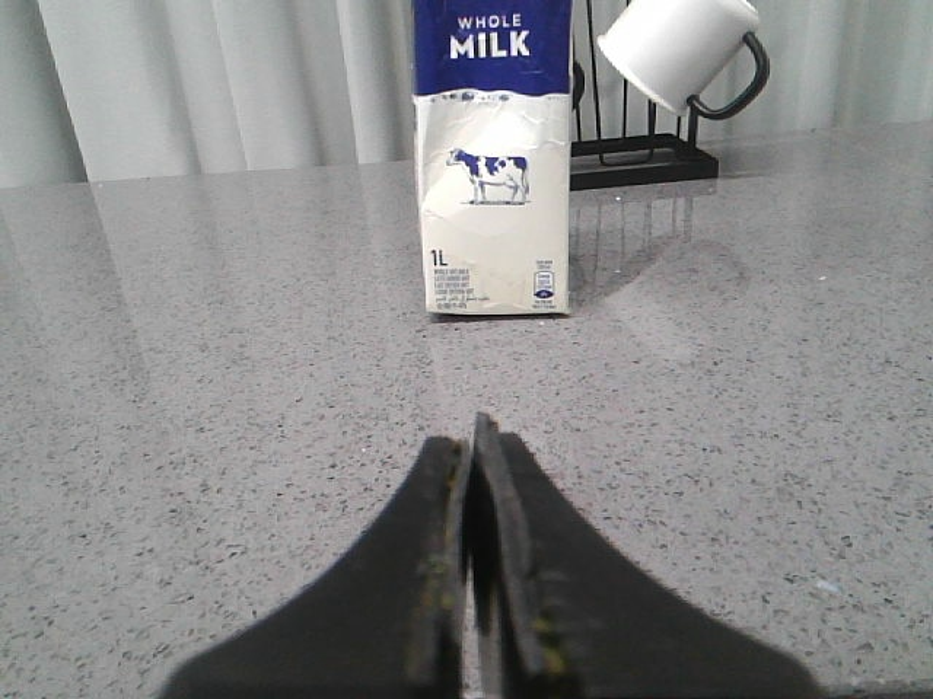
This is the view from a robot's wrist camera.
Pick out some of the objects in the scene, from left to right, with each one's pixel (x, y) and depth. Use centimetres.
1. milk carton: [492, 77]; 31.8 cm
2. black metal rack: [624, 158]; 66.8 cm
3. white mug: [668, 50]; 52.1 cm

